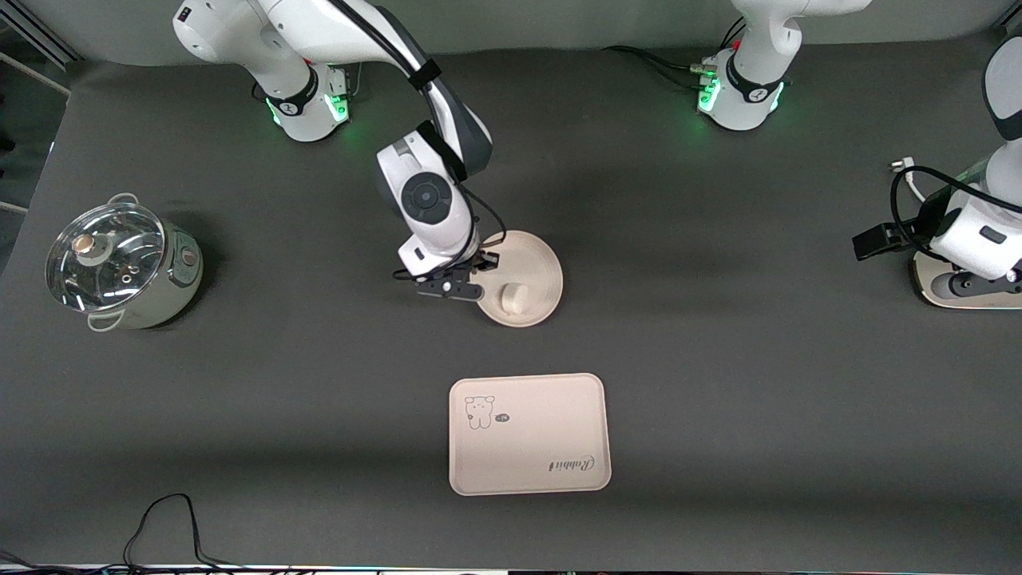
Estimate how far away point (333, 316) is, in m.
1.11
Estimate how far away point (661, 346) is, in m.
1.05
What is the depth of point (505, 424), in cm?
101.6
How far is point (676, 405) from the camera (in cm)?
101.4
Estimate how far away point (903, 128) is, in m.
1.21
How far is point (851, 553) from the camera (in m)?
0.91
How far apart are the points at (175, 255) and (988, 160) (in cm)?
127.1
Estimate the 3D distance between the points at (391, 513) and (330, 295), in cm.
46.4
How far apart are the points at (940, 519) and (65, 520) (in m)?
1.62
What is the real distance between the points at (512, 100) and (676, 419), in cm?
82.4
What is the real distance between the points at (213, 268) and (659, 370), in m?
0.99
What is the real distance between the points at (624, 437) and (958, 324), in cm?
70.8
